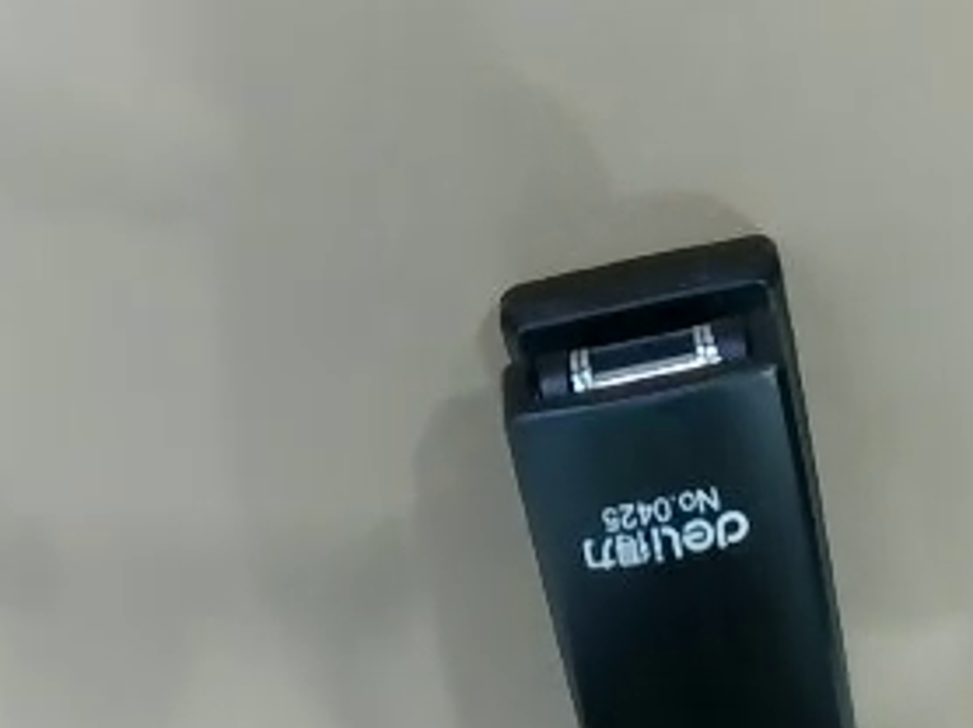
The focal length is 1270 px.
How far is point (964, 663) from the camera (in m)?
0.179
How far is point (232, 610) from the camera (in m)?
0.177
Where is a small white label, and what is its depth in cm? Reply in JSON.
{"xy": [680, 523], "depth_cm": 11.8}
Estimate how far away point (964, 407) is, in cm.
15.7
